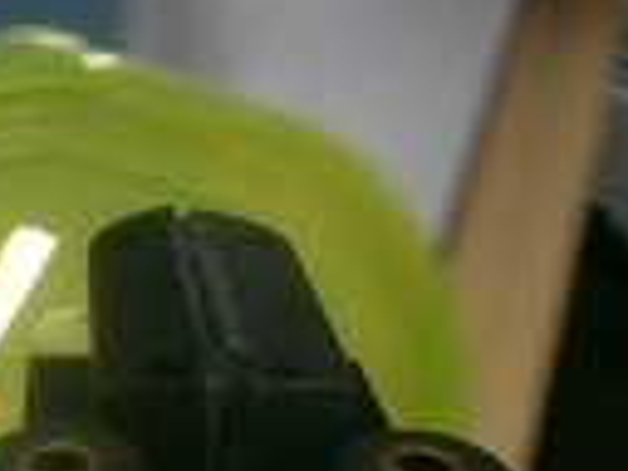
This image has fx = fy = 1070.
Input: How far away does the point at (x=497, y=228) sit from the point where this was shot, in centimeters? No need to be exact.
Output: 26 centimeters.
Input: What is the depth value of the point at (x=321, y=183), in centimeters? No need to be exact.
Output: 19 centimeters.
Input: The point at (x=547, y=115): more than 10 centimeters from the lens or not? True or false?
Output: True.
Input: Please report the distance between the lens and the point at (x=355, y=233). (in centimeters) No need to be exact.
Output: 19 centimeters.
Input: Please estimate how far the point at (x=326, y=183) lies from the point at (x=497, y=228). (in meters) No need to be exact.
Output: 0.08 meters.
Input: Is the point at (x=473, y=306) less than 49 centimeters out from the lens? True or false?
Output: True.
